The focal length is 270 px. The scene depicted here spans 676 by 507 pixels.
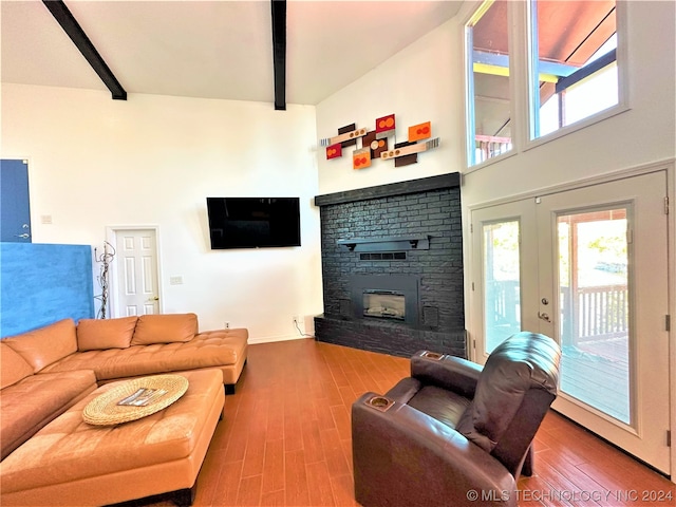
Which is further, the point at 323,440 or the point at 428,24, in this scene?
the point at 428,24

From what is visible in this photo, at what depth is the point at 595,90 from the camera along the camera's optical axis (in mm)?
1991

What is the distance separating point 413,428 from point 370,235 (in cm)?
310

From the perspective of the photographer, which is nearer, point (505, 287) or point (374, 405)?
point (374, 405)

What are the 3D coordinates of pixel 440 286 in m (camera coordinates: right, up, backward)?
(1.34, -0.43, -3.56)

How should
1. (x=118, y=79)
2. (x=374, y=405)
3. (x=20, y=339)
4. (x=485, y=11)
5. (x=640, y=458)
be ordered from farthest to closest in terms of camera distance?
(x=118, y=79), (x=485, y=11), (x=20, y=339), (x=640, y=458), (x=374, y=405)

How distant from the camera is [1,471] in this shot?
1.32m

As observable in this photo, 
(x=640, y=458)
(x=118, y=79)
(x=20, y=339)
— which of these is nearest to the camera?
(x=640, y=458)

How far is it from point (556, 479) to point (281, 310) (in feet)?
12.4

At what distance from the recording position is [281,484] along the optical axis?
66.2 inches

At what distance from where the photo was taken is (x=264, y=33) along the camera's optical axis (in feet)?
11.1

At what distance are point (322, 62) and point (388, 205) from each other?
2212 millimetres

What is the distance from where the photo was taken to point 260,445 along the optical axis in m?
2.04

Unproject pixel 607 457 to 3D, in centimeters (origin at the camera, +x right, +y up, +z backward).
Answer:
(178, -135, -181)

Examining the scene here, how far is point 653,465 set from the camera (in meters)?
1.68

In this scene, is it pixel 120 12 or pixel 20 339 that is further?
pixel 120 12

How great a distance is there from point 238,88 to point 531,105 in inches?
156

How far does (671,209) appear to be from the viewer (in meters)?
1.57

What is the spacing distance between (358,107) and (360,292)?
288 cm

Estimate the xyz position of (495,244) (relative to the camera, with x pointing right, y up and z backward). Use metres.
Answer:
(1.70, 0.10, -2.94)

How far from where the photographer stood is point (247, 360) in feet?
12.4

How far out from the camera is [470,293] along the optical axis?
328cm

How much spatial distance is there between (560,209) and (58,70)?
20.2ft
